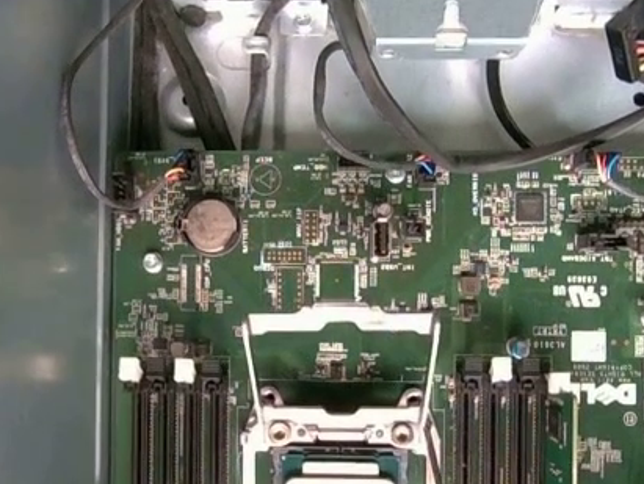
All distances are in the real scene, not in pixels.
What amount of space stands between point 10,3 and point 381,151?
0.13 meters

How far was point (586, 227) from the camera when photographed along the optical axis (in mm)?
238

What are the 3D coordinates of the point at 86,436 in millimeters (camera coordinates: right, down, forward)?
(-87, 72, 223)

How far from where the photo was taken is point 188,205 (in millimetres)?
238

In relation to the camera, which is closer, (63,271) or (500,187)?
(63,271)

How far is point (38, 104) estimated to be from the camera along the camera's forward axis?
194 millimetres

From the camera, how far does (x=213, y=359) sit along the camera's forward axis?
0.737 ft

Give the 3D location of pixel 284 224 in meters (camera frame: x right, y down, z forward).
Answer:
(-0.015, -0.006, 0.243)

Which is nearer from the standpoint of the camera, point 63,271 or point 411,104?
point 63,271

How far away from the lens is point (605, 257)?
0.776 ft

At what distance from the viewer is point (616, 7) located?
258 mm

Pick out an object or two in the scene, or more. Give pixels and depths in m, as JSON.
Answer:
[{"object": "cpu cover", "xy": [337, 323], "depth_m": 0.233}, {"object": "green motherboard", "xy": [555, 290], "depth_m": 0.236}]

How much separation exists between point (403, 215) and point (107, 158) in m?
0.12

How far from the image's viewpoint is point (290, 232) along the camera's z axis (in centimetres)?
24.2

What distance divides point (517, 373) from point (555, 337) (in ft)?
0.08

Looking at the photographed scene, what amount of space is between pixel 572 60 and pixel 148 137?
0.586ft

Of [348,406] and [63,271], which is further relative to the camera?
[348,406]

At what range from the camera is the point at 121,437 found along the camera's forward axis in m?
0.24
